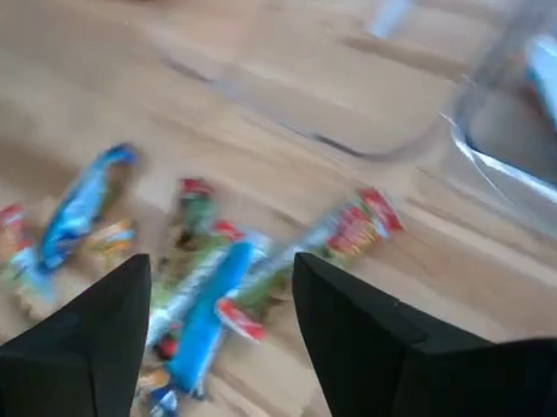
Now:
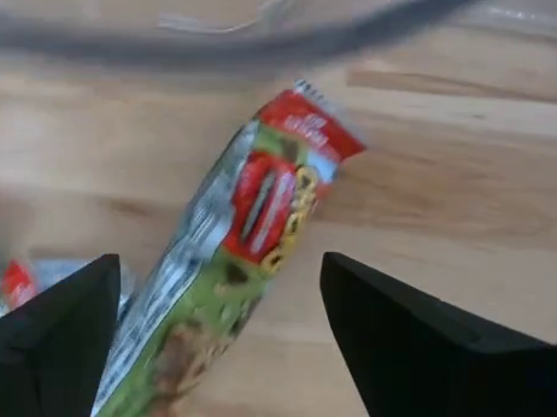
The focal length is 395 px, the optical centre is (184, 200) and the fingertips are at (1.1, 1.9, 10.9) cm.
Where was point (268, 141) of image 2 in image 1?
[359, 205]
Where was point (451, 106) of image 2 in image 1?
[450, 227]
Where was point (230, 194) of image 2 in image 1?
[336, 221]
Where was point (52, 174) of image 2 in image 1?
[253, 190]
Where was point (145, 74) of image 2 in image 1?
[313, 162]
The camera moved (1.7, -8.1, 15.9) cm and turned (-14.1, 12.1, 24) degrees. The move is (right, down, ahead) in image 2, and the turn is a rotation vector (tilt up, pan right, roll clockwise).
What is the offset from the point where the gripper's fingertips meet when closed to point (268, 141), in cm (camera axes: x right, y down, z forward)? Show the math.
Same point in image 1: (359, 205)
Lens distortion: small
Corrected for the turn = (359, 205) rotated by (14.1, -12.1, -24) degrees = (242, 57)
Disparity in y = 57 - 141 = -84 px
Pixels from centre = 57 - 200 = -143 px
Depth = (focal length * move down - pixels from centre * move ahead) / disparity = (395 * (-8.1) - (-143) * 15.9) / (-84) = (-3199.5 - (-2273.7)) / (-84) = -925.8 / (-84) = 11.0 cm
Right of the camera = (x - centre x) * depth / focal length = (268 - 184) * 11.0 / 395 = 2.3 cm
Down from the camera = (y - centre y) * depth / focal length = (141 - 200) * 11.0 / 395 = -1.6 cm
Offset = (right, down, depth) - fingertips = (2.3, -1.6, 11.0) - (1.1, 1.9, 10.9) = (1.2, -3.5, 0.1) cm
If I closed now, would that point be between the fingertips? no
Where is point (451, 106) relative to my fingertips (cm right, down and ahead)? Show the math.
Same point in image 1: (450, 227)
Lens distortion: small
Corrected for the turn = (450, 227) rotated by (14.1, -12.1, -24) degrees = (322, 46)
Disparity in x = 322 - 451 = -129 px
Pixels from centre = 322 - 184 = 138 px
Depth = (focal length * move right - pixels from centre * move ahead) / disparity = (395 * 1.7 - 138 * 15.9) / (-129) = (671.5 - 2194.2) / (-129) = -1522.7 / (-129) = 11.8 cm
Right of the camera = (x - centre x) * depth / focal length = (451 - 184) * 11.8 / 395 = 8.0 cm
Down from the camera = (y - centre y) * depth / focal length = (106 - 200) * 11.8 / 395 = -2.8 cm
Offset = (right, down, depth) - fingertips = (8.0, -2.8, 11.8) - (1.1, 1.9, 10.9) = (6.9, -4.7, 0.9) cm
If I closed now, would that point be between the fingertips? no
